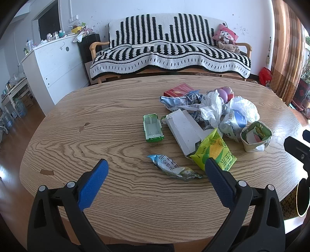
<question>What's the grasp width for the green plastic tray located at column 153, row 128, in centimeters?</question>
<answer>about 3.6 cm</answer>
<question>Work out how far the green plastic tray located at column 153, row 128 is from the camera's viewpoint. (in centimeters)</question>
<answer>about 23.8 cm</answer>
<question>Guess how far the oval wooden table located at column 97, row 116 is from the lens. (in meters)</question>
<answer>about 0.323 m</answer>
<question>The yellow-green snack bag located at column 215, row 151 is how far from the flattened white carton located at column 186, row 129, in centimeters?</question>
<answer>about 7.3 cm</answer>
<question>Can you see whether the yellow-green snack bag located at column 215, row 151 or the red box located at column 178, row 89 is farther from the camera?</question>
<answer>the red box</answer>
